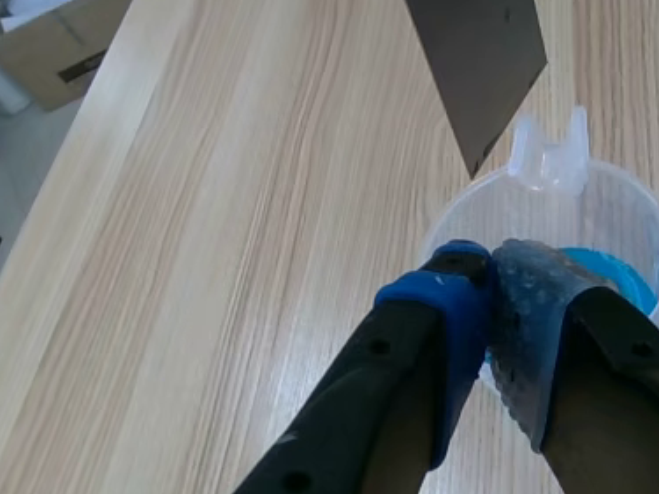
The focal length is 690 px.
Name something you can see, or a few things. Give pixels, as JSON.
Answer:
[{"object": "blue beaker", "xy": [619, 259]}]

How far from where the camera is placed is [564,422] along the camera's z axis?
3.98 inches

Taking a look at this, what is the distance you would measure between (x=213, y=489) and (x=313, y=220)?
162 mm

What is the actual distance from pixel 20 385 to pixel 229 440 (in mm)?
162

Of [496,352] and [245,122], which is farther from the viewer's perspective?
[245,122]

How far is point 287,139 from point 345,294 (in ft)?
0.462

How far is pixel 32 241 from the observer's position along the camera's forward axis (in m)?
0.525

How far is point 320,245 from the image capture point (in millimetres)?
406

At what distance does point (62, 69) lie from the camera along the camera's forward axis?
2.279 m

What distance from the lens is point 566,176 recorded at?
0.851 ft

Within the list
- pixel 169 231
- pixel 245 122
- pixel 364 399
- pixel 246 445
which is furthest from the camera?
pixel 245 122

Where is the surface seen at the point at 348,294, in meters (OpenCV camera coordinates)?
(0.011, 0.026, 0.377)

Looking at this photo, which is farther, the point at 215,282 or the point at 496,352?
the point at 215,282

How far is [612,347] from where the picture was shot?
0.087 meters

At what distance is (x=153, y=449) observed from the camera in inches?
14.69

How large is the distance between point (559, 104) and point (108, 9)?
6.627ft

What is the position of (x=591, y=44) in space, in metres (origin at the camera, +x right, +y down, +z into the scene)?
(0.158, -0.123, 0.406)

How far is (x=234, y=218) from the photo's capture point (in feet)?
1.477
